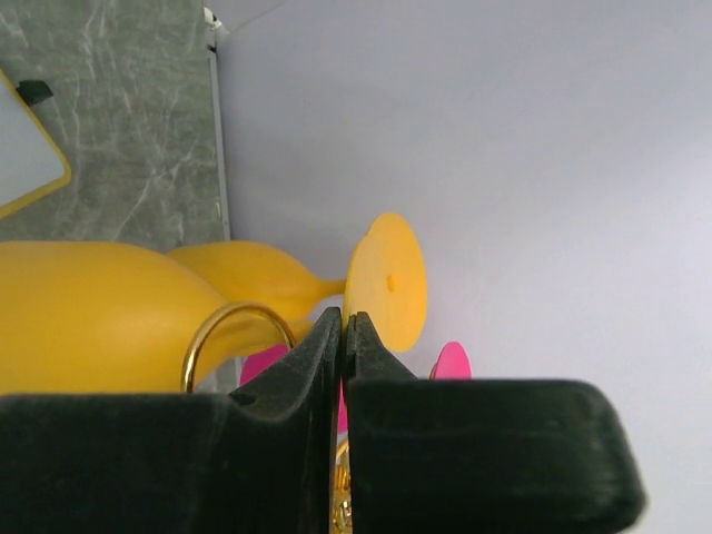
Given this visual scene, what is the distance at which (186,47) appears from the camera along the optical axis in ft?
1.688

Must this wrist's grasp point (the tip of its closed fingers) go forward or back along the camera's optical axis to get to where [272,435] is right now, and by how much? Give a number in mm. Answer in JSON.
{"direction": "back", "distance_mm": 106}

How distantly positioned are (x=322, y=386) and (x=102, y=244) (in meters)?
0.162

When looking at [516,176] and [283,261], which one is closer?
[283,261]

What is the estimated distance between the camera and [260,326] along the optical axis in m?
0.188

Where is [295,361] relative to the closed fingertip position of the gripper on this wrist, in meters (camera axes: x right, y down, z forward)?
(-0.012, 0.004, -0.054)

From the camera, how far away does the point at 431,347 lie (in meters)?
0.449

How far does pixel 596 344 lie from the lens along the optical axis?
1.224 ft

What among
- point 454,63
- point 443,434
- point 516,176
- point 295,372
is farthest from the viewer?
point 454,63

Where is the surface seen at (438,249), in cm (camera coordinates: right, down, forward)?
(7.5, -1.4, 44.3)

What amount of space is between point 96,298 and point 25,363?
0.031 m

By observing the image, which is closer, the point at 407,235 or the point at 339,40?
the point at 407,235

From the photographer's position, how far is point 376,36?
47.7 centimetres

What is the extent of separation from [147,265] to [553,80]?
36.9 centimetres

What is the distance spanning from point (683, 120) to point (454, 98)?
0.194 metres

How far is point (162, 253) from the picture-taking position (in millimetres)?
459

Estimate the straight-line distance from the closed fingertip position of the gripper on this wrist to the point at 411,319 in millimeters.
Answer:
108

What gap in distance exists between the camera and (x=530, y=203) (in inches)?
15.71

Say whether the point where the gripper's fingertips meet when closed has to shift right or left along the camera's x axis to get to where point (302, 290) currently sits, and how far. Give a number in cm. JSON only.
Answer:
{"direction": "left", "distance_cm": 3.4}

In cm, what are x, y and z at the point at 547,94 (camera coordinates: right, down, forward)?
(16.5, -15.3, 39.0)

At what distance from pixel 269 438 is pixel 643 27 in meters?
0.444

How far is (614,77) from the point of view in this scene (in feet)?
1.194

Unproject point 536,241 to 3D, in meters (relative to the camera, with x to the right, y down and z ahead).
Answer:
(0.157, -0.020, 0.396)

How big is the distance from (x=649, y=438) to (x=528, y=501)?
417mm

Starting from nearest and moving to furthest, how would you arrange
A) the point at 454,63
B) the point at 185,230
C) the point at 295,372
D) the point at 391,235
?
the point at 295,372 < the point at 391,235 < the point at 454,63 < the point at 185,230

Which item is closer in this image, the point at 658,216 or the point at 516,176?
the point at 658,216

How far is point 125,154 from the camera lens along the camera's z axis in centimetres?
43.4
